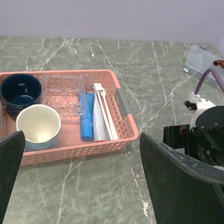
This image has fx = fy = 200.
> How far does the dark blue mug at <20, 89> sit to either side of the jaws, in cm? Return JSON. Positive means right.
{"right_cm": -16.2}
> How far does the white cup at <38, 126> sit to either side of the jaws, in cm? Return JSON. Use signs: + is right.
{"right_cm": -9.8}
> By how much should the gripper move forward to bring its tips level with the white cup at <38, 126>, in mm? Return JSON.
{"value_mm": 152}
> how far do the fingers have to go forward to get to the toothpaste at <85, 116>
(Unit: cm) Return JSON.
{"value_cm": 23.5}
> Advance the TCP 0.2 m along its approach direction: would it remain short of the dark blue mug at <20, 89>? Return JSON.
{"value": true}
